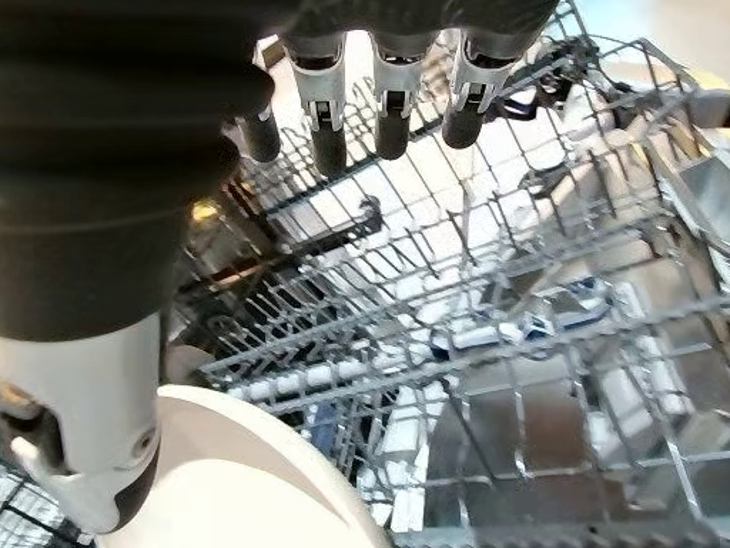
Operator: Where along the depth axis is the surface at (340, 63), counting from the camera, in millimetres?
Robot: 150
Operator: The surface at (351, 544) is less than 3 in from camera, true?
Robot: no
